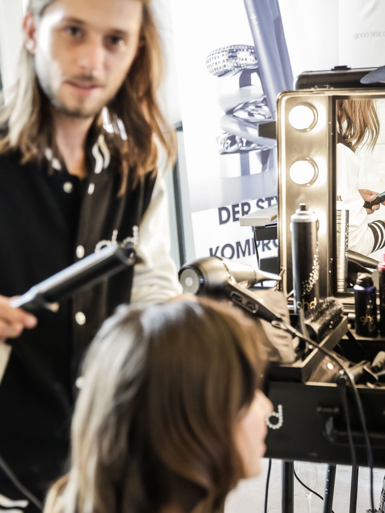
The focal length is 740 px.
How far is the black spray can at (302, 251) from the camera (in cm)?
144.8
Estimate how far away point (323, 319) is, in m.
1.35
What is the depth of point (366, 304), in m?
1.36
